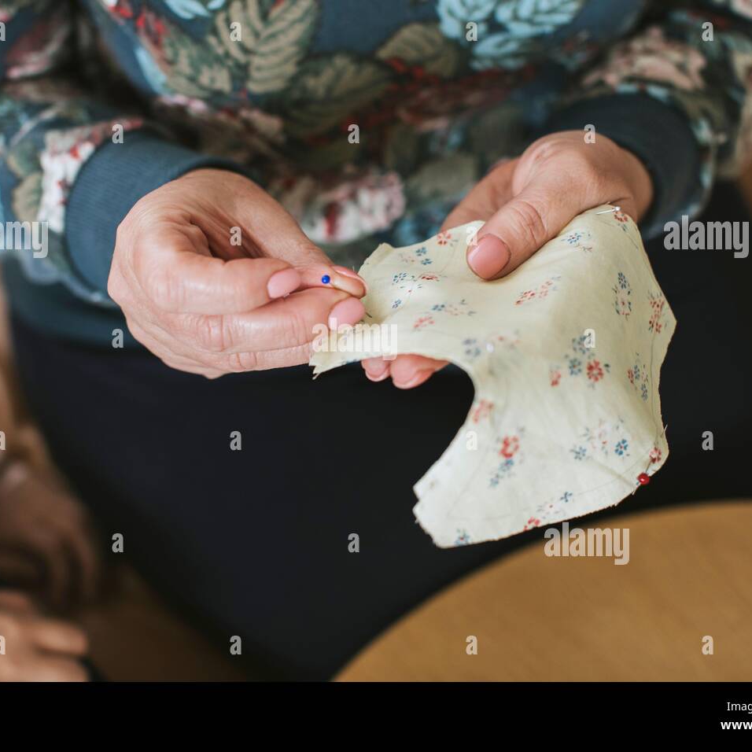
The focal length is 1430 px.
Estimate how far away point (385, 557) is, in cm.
91.3
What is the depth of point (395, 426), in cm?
89.1
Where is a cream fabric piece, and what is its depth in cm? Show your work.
Position in the image: (528, 373)
Opposite edges: (466, 225), (586, 514)
Size in pixels = sqrt((586 - 466)^2 + (514 - 225)^2) = 313 px
Real size ≈ 14.0 cm
Depth = focal length * real size / size in pixels = 1430 * 14.0 / 313 = 64.0 cm
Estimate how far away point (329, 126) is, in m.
0.85
